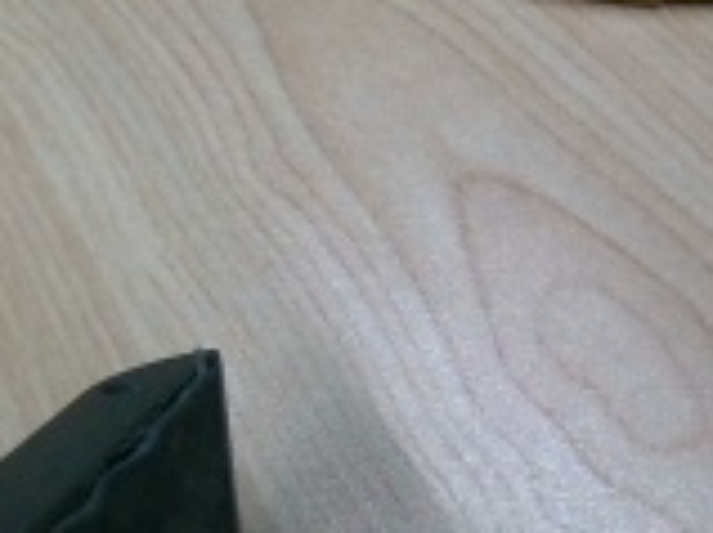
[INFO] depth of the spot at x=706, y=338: 10.6 cm
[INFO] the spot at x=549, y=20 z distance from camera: 13.7 cm
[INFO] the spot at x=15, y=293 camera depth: 12.6 cm
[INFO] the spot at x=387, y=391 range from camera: 11.0 cm
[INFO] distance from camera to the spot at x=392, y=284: 11.8 cm
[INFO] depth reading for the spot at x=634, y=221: 11.7 cm
